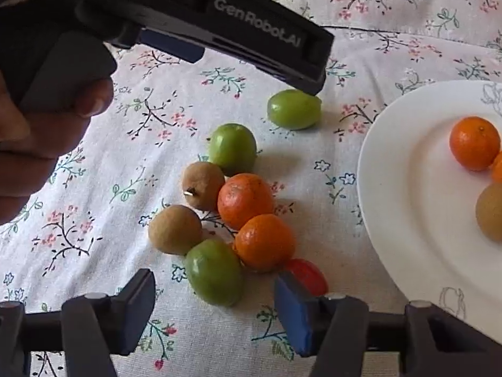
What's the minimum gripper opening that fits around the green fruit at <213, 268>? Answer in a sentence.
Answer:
I'd estimate 0.026 meters.
